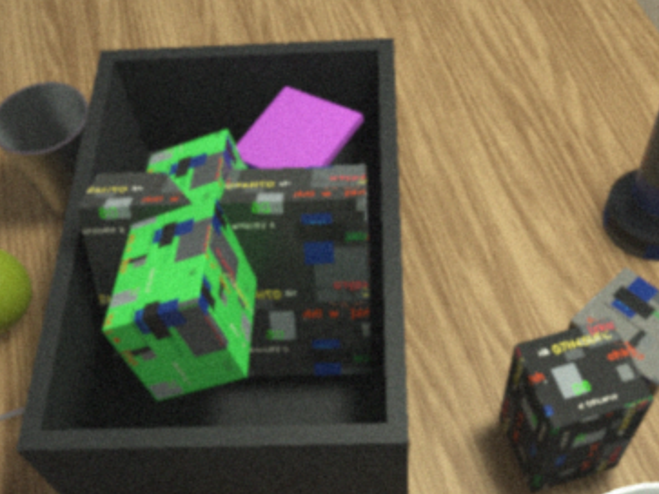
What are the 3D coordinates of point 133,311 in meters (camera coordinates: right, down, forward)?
(-0.124, 0.041, 0.554)

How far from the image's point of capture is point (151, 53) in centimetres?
79.0

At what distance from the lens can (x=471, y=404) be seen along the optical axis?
0.700 m

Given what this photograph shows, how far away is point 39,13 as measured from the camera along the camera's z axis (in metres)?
1.021

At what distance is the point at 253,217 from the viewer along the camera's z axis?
62.8 centimetres

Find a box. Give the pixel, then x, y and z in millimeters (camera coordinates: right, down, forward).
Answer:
[572,404], at (159, 103, 564)

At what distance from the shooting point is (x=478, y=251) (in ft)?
2.583

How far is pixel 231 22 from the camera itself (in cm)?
99.0

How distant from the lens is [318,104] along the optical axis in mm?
762

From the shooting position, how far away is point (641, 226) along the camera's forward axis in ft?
2.454
